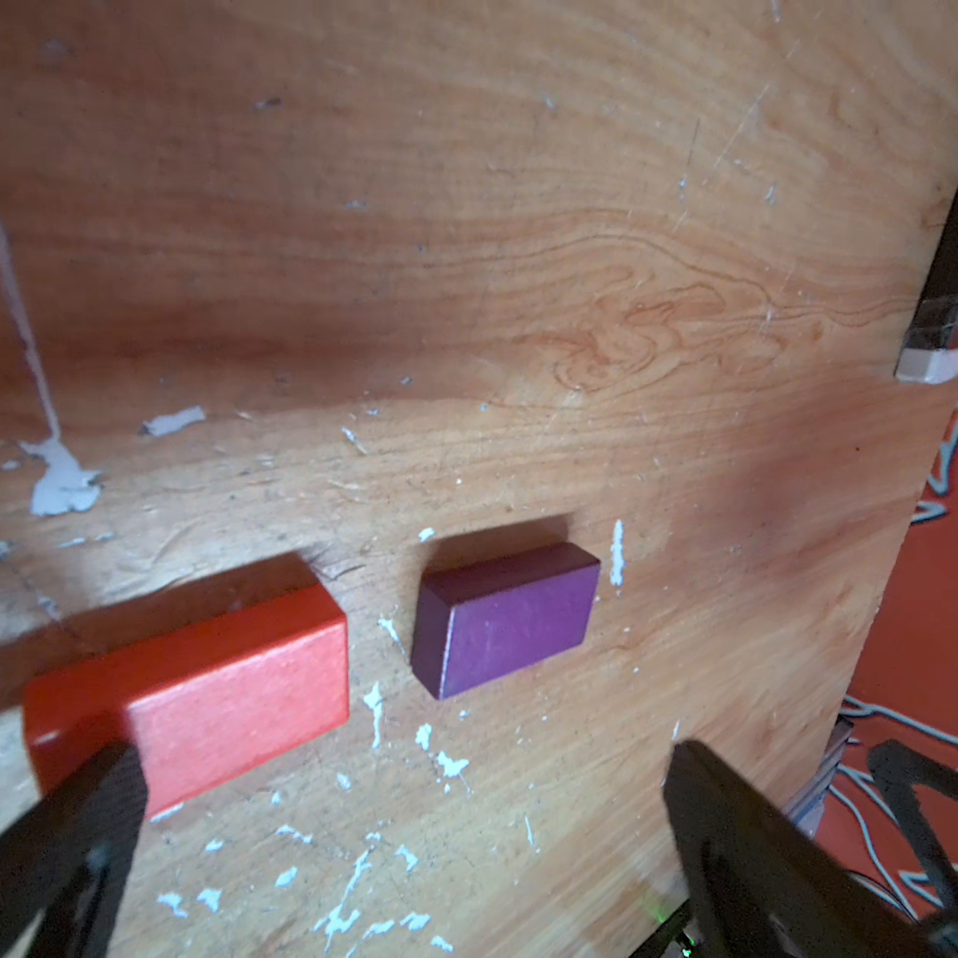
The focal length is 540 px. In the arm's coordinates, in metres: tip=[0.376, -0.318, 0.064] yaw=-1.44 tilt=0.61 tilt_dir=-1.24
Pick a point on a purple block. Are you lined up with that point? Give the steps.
Purple block: at (507, 622)
Going straight down, the gripper lands at: (329, 675)
Error right in the image ~ 0.054 m
Error up in the image ~ -0.009 m (measured in the arm's xy plane; from this camera angle, the point appears above the landing spot)
Image right, in the arm's axes = (cos(yaw), sin(yaw)) = (cos(-1.44), sin(-1.44)) = (0.130, -0.991)
Image up, in the arm's axes = (-sin(yaw), cos(yaw)) = (0.991, 0.130)
Move = error right * image right + error up * image up = 0.054 * (0.130, -0.991) + (-0.009) * (0.991, 0.130) = (-0.002, -0.055) m
Target = tip + move = (0.376, -0.318) + (-0.002, -0.055) = (0.374, -0.373) m
Distance to move = sqrt((-0.002)**2 + (-0.055)**2) = 0.055 m
Lined up (within 0.02 m)? 0.055 >= 0.02, so no
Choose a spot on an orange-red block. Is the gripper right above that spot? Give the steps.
Orange-red block: at (206, 706)
Going straight down, the gripper lands at: (329, 675)
Error right in the image ~ -0.026 m
Error up in the image ~ 0.005 m (measured in the arm's xy plane; from this camera angle, the point appears below the landing spot)
Image right, in the arm's axes = (cos(yaw), sin(yaw)) = (cos(-1.44), sin(-1.44)) = (0.130, -0.991)
Image up, in the arm's axes = (-sin(yaw), cos(yaw)) = (0.991, 0.130)
Move = error right * image right + error up * image up = -0.026 * (0.130, -0.991) + 0.005 * (0.991, 0.130) = (0.002, 0.026) m
Target = tip + move = (0.376, -0.318) + (0.002, 0.026) = (0.378, -0.292) m
Distance to move = sqrt(0.002**2 + 0.026**2) = 0.026 m
Lined up (within 0.02 m)? 0.026 >= 0.02, so no
